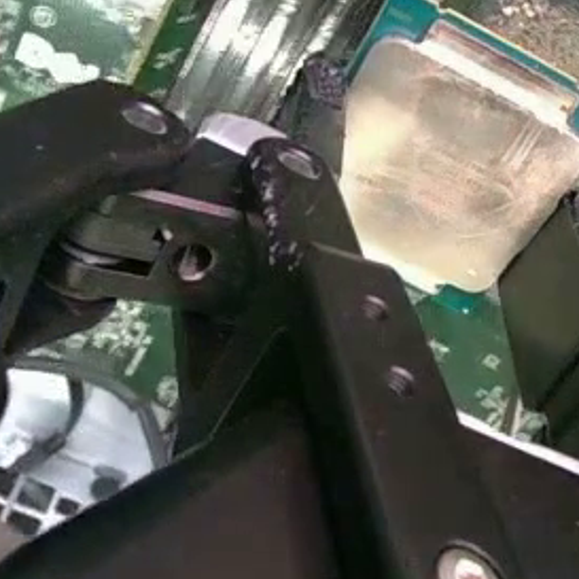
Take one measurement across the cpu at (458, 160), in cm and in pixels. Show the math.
Physical span ≈ 4.1 cm
Endpoints: (347, 95), (548, 213)
Span in the image = √((548 − 347)² + (213 − 95)²) = 233 px
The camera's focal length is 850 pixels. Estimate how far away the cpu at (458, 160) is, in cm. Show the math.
Distance = focal length × physical span ÷ span in the image = 850 × 4.1 ÷ 233 = 15.0 cm
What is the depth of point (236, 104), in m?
0.204
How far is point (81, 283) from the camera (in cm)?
9.7
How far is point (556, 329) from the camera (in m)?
0.134
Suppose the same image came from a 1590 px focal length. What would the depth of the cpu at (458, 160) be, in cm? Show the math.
Distance = focal length × physical span ÷ span in the image = 1590 × 4.1 ÷ 233 = 28.0 cm
